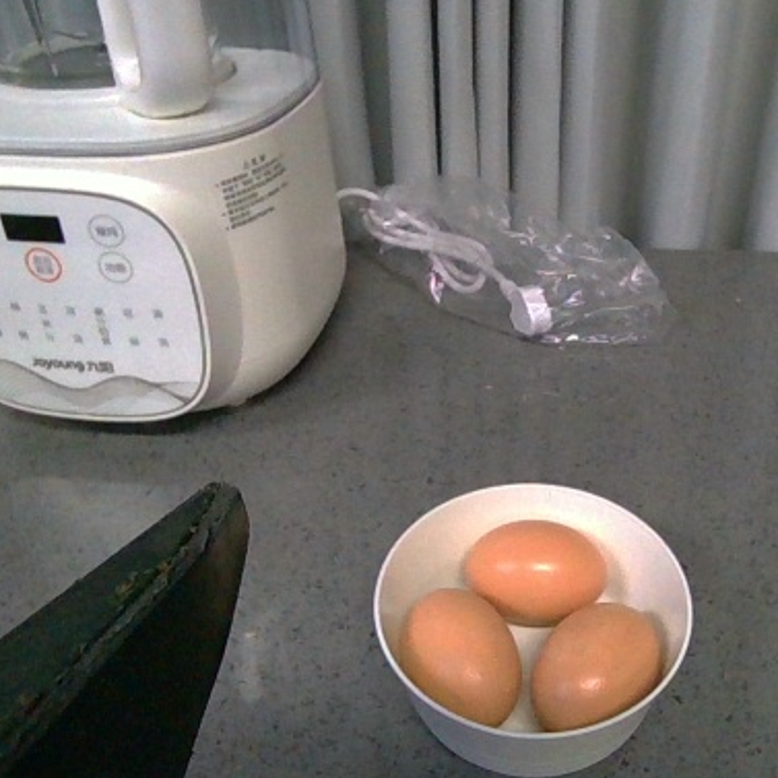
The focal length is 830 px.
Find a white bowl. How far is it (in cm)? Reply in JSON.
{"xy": [646, 578], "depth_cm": 33.0}
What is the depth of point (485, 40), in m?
0.592
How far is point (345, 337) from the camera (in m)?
0.553
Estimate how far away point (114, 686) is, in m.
0.074
